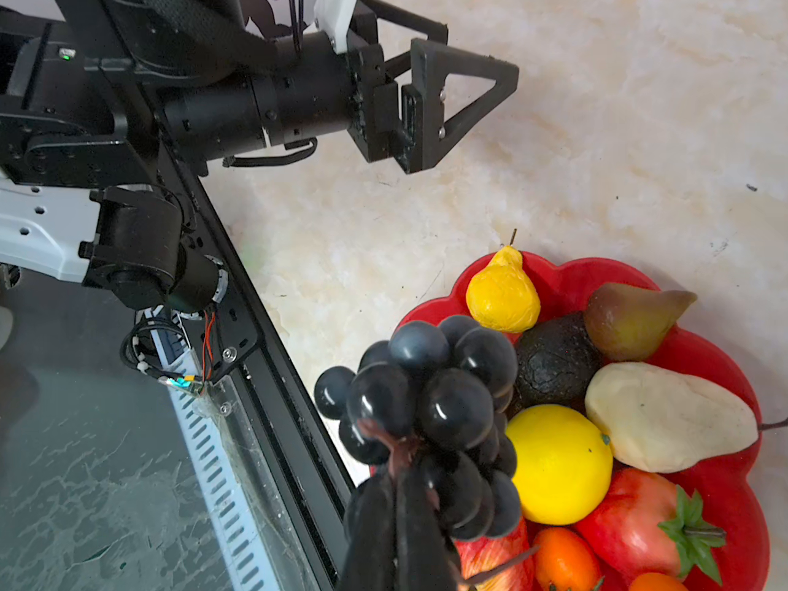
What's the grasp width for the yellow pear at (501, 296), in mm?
50
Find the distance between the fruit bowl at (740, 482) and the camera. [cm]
24.6
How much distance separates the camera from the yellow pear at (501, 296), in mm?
304
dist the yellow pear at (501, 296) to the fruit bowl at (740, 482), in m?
0.173
